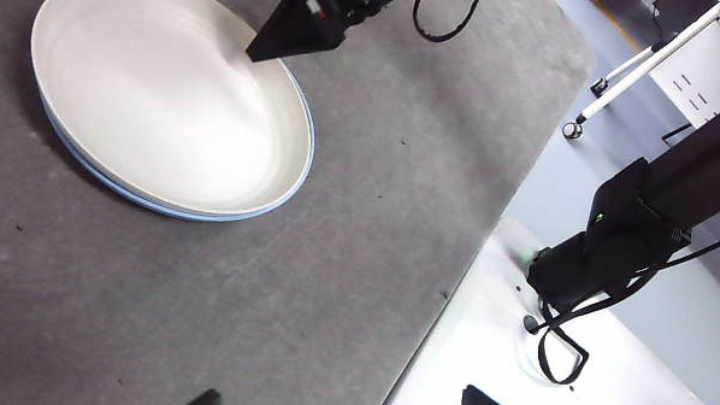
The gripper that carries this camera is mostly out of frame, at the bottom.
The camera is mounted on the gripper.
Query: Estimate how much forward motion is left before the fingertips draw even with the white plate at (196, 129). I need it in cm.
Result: around 32.8 cm
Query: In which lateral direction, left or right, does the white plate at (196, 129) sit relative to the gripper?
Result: left
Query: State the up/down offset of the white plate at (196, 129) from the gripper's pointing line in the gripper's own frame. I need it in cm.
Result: 2.6 cm up
